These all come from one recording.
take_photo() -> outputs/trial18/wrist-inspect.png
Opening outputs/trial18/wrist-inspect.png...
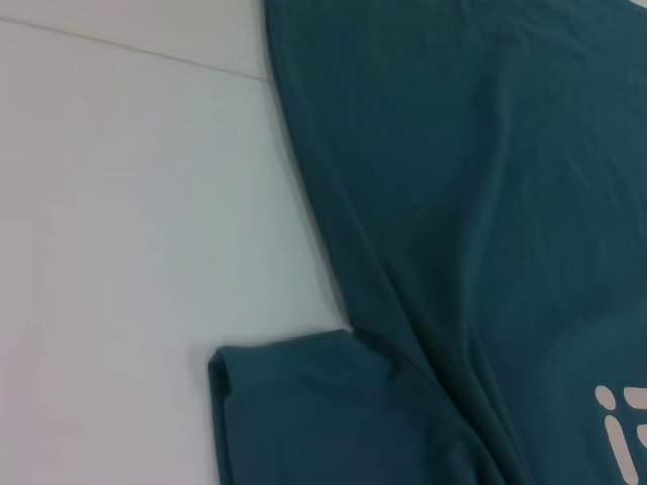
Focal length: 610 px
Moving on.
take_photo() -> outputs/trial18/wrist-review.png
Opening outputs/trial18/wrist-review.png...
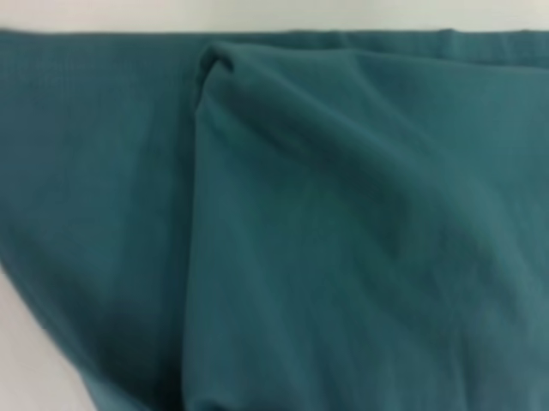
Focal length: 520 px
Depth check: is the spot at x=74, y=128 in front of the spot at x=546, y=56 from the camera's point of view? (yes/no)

Yes

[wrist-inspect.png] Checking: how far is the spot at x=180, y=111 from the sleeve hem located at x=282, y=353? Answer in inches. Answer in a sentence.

A string stretched from the spot at x=180, y=111 to the sleeve hem located at x=282, y=353 would measure 5.5 inches.

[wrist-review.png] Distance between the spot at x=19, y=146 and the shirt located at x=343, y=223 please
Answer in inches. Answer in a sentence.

The estimated distance from the shirt located at x=343, y=223 to the spot at x=19, y=146 is 5.8 inches.

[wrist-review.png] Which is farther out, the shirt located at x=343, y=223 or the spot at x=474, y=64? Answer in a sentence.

Looking at the shirt located at x=343, y=223 and the spot at x=474, y=64, the one further back is the spot at x=474, y=64.

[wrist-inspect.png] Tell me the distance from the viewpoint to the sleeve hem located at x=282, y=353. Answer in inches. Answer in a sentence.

The sleeve hem located at x=282, y=353 appears at a camera distance of 10.2 inches.

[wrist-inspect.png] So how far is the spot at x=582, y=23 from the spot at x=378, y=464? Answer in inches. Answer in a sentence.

The estimated distance from the spot at x=378, y=464 to the spot at x=582, y=23 is 19.7 inches.

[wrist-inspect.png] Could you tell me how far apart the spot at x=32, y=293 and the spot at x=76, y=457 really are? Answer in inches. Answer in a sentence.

As the crow flies, the spot at x=32, y=293 to the spot at x=76, y=457 is 2.5 inches.

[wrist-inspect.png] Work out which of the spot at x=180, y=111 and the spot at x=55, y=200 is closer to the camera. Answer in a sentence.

Of the spot at x=180, y=111 and the spot at x=55, y=200, nearest the camera position is the spot at x=55, y=200.

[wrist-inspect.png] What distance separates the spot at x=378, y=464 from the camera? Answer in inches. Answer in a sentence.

The range from the camera to the spot at x=378, y=464 is 9.8 inches.

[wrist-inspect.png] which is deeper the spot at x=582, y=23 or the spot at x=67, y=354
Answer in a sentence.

As for the spot at x=582, y=23 and the spot at x=67, y=354, the farther away is the spot at x=582, y=23.

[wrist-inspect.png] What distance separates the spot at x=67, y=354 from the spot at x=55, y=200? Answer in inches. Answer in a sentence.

From the spot at x=67, y=354 to the spot at x=55, y=200 it is 2.8 inches.

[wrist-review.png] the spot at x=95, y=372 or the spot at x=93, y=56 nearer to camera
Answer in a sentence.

Between the spot at x=95, y=372 and the spot at x=93, y=56, the one more in the foreground is the spot at x=95, y=372.

